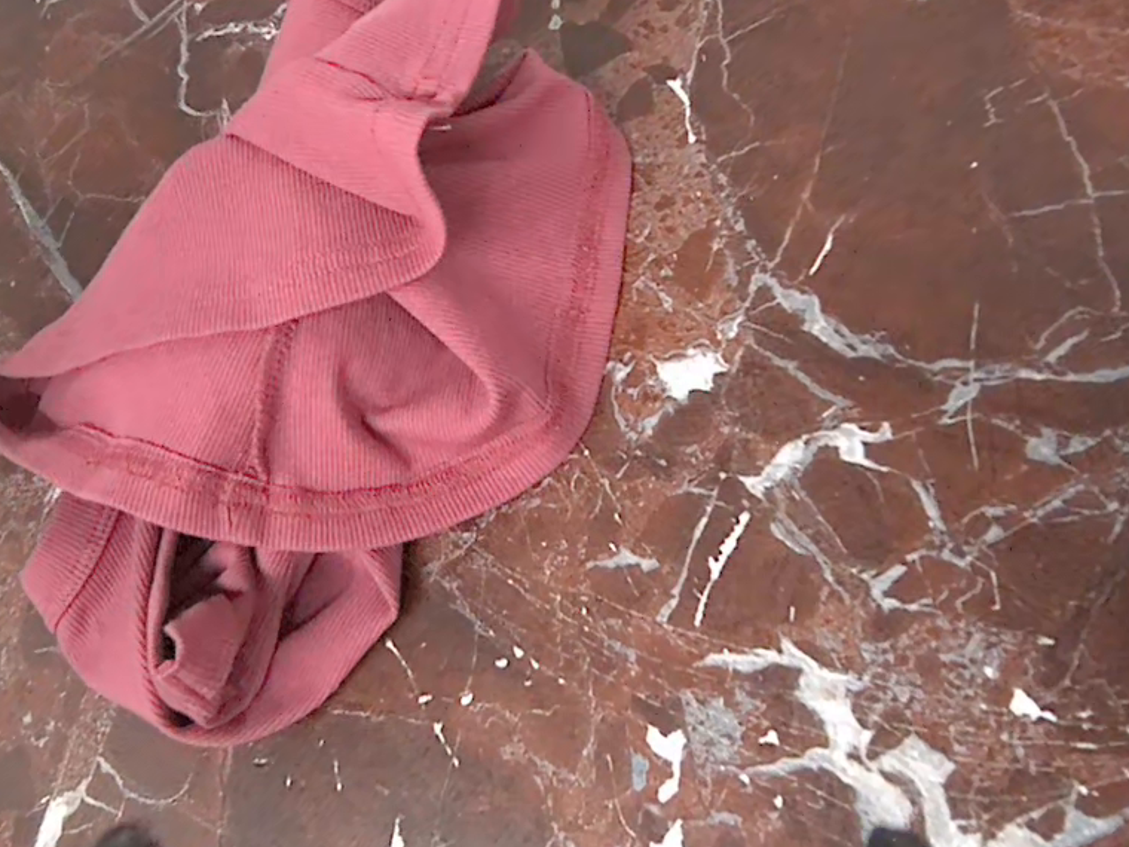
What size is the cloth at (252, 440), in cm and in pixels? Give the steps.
Physical span ~ 25.2 cm
Endpoints: (75, 667), (547, 64)
Apparent span = sqrt((547 - 75)**2 + (667 - 64)**2) = 766 px
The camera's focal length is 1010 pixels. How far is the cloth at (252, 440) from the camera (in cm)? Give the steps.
Distance = focal length * physical span / apparent span = 1010 * 25.2 / 766 = 33.2 cm
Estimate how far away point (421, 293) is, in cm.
30.1
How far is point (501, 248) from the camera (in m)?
0.328
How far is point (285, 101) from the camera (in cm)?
31.2
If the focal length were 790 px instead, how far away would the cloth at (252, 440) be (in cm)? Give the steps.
Distance = focal length * physical span / apparent span = 790 * 25.2 / 766 = 26.0 cm
